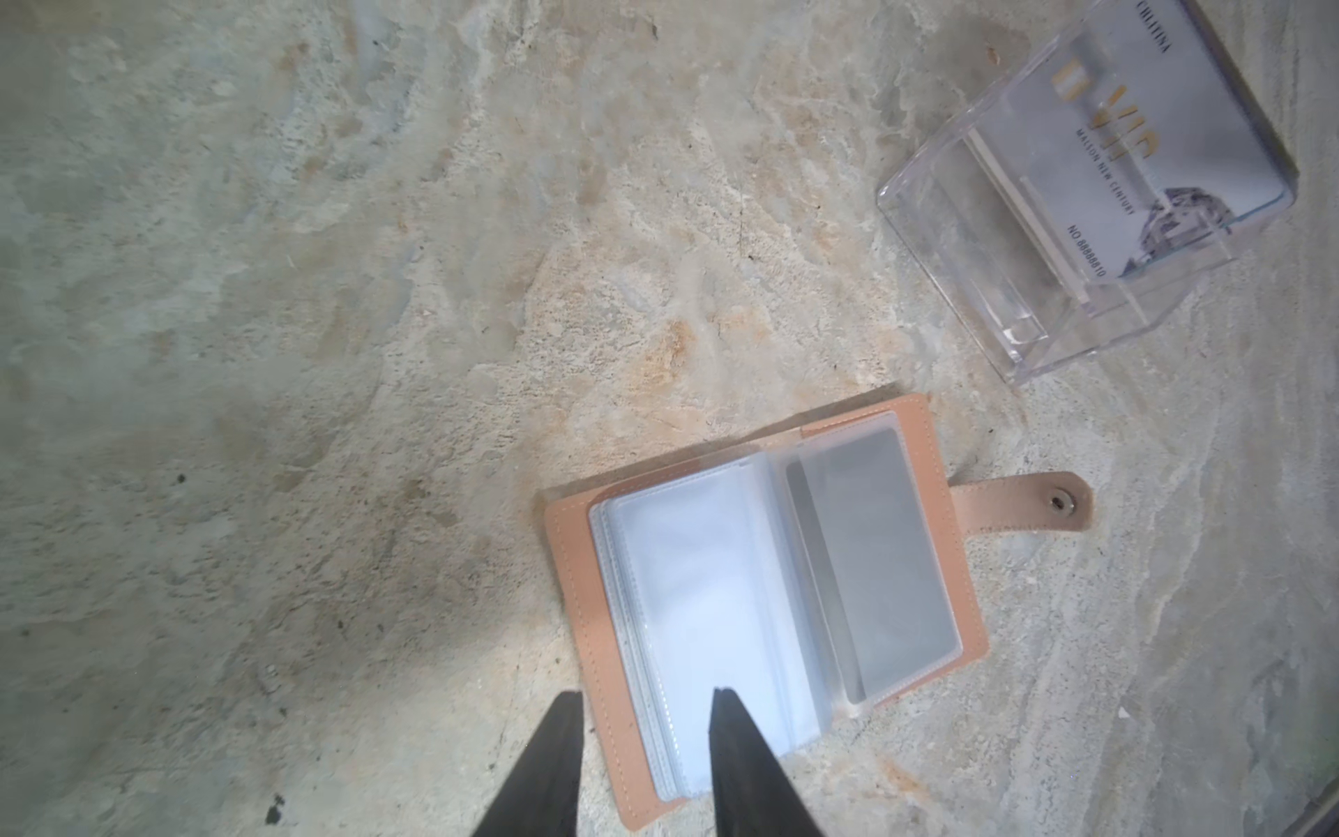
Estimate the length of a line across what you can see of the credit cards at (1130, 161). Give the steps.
Real span ~ 8.4 cm
Edge pixels: (1058, 46), (1184, 247)
Span in the image = sqrt((1184 - 1058)**2 + (247 - 46)**2) = 237 px
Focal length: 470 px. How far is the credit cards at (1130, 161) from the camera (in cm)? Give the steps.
Depth = focal length * real span / span in the image = 470 * 8.4 / 237 = 16.7 cm
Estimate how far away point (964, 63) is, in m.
0.219
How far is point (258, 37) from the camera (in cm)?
14.3
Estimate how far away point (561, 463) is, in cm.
15.7
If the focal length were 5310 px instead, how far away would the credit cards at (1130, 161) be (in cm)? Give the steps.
Depth = focal length * real span / span in the image = 5310 * 8.4 / 237 = 188.2 cm
